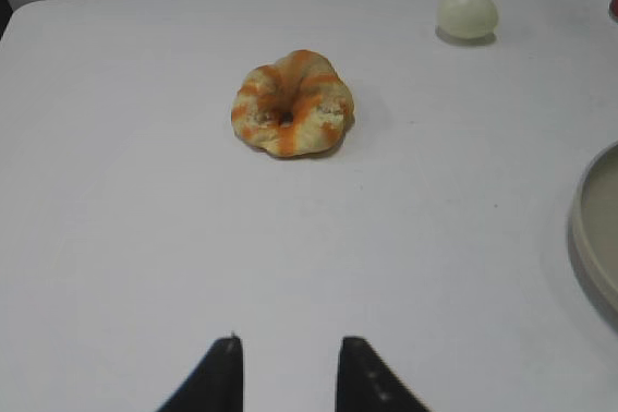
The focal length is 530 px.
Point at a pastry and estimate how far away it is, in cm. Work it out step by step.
Pixel: (292, 103)
Opposite edges: (235, 136), (346, 85)
Size in pixels = √((346 − 235)² + (136 − 85)²) = 122 px
Real size ≈ 9.7 cm
Depth = focal length × real size / size in pixels = 530 × 9.7 / 122 = 42.1 cm
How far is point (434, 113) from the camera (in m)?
0.46
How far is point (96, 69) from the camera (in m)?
0.51
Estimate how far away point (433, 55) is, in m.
0.51
